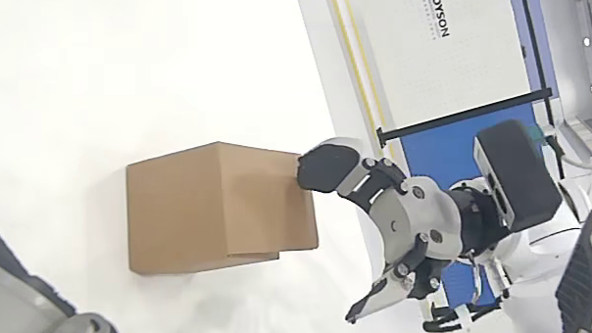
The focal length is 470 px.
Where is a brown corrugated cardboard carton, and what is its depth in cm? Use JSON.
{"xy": [218, 205], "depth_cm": 31.1}
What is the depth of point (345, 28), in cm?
309.5
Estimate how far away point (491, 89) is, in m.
2.925
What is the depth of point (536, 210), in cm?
28.6
